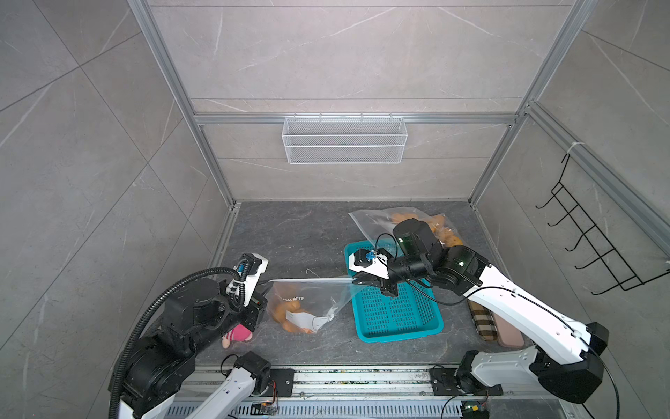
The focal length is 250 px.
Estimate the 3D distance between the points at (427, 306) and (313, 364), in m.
0.409
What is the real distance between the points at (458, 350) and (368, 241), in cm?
45.7
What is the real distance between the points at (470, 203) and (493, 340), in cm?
67.3
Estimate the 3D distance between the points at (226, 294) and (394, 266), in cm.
34.8
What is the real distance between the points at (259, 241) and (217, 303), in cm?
70.6
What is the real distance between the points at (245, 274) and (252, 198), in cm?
88.9
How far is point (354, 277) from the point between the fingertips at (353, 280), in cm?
1.4
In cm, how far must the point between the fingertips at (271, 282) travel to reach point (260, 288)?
6.6
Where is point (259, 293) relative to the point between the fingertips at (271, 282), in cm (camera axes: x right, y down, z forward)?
-0.3, 0.2, -7.8
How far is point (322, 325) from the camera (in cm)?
69.1
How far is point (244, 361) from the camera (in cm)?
66.2
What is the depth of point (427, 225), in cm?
49.3
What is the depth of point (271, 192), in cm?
124.3
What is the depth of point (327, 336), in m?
0.839
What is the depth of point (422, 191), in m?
1.245
